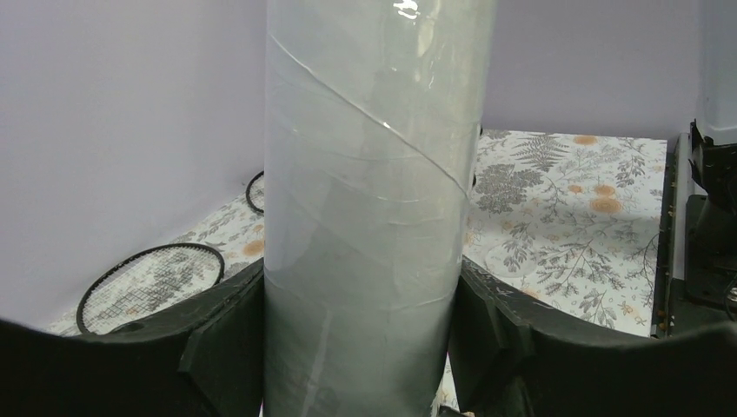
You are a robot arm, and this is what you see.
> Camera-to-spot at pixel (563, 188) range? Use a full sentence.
The z-distance from the camera to the spot at pixel (563, 188) is 58 cm.
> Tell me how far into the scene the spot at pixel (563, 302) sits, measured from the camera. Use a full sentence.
Along the camera's viewing axis, the spot at pixel (563, 302) is 40 cm out.
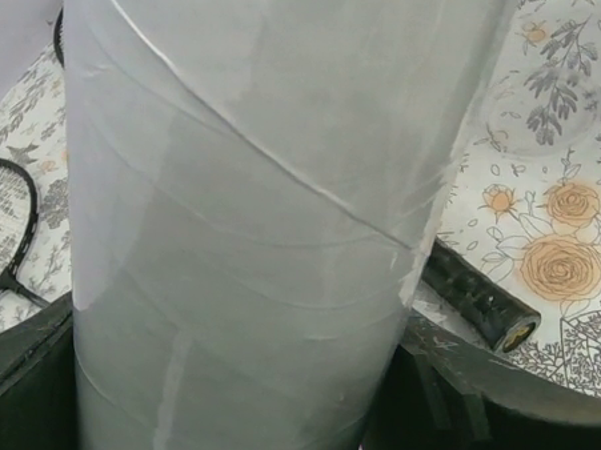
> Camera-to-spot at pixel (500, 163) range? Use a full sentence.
The z-distance from the camera to the spot at pixel (500, 163) is 37 cm.
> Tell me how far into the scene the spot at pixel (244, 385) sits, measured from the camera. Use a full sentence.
Along the camera's viewing axis, the spot at pixel (244, 385) is 8 cm out.
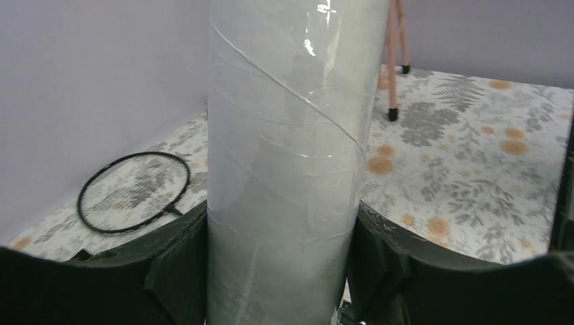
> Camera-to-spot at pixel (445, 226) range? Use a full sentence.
The z-distance from the camera to the spot at pixel (445, 226) is 39 cm.
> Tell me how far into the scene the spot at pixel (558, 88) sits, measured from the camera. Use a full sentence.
Along the camera's viewing axis, the spot at pixel (558, 88) is 57 cm out.
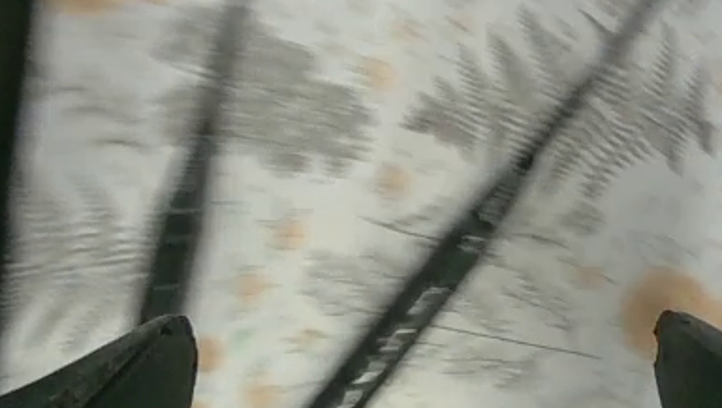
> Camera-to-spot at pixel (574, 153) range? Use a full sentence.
The z-distance from the camera to the spot at pixel (574, 153) is 41 cm.
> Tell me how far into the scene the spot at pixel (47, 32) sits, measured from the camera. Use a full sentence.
Along the camera's viewing axis, the spot at pixel (47, 32) is 47 cm out.
